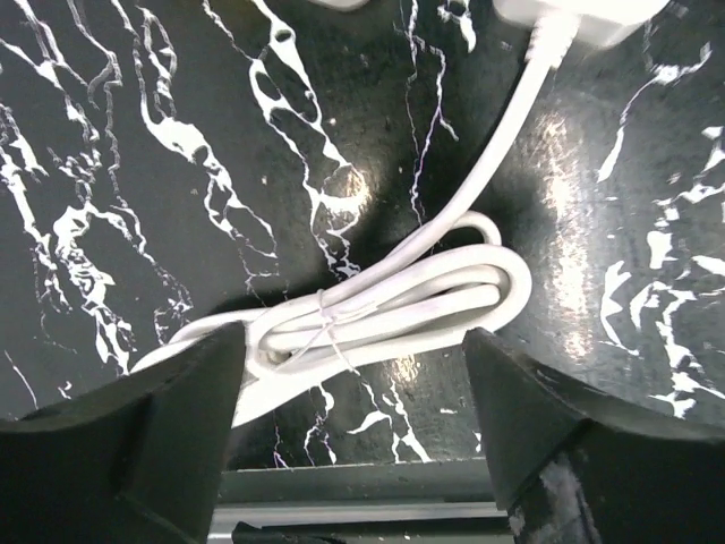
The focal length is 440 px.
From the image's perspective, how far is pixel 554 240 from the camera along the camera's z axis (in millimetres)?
172

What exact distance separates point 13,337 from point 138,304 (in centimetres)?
9.4

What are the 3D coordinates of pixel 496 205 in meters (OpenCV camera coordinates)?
(0.052, -0.028, 0.173)

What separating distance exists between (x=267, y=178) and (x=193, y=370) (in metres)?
0.111

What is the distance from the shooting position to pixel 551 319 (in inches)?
7.12

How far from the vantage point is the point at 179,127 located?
0.193 metres

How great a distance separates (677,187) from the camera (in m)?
0.157

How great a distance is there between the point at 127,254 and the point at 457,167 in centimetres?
16.4

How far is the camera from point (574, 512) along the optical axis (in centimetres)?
7.4

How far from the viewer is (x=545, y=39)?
0.147 meters

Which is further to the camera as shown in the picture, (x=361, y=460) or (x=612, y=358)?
(x=361, y=460)

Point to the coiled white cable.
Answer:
(397,300)

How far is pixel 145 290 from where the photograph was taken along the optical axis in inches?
8.77

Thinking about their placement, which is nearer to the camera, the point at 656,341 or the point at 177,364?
the point at 177,364

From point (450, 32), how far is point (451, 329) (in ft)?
0.357

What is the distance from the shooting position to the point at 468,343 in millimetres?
145

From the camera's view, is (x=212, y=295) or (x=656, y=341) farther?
(x=212, y=295)

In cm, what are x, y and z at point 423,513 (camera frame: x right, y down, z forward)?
(3.1, 12.5, 23.0)
